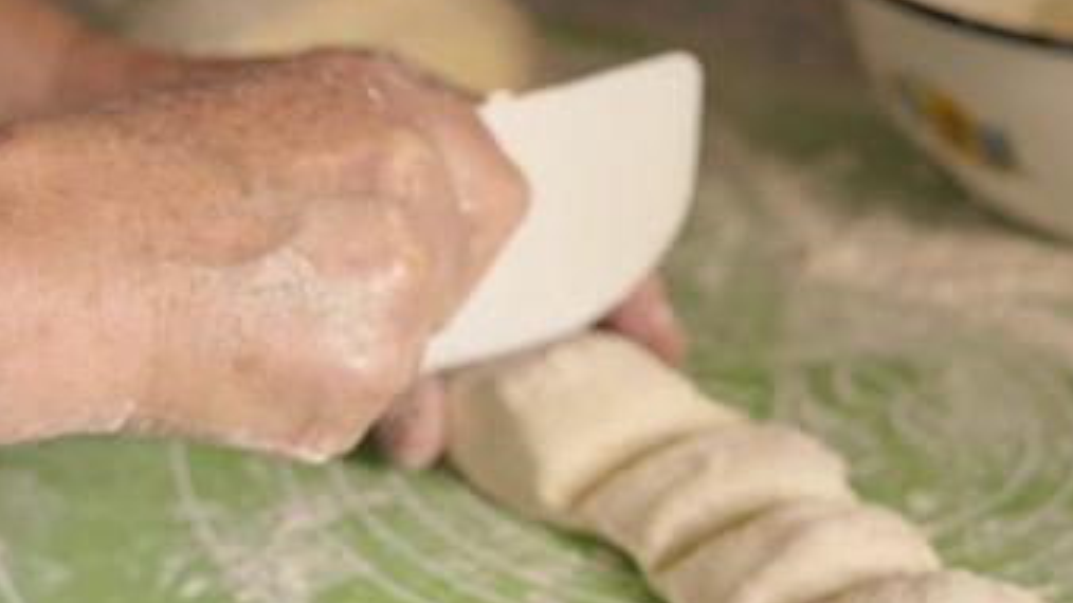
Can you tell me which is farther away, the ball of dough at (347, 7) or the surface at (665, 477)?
ball of dough at (347, 7)
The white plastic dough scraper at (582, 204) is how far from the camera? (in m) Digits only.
0.995
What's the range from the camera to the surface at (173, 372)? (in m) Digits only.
0.886
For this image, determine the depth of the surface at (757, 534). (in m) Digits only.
0.947
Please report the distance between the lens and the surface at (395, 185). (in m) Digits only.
0.919
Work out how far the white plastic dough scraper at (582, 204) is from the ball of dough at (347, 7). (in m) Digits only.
0.206
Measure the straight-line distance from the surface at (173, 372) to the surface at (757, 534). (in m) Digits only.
0.162
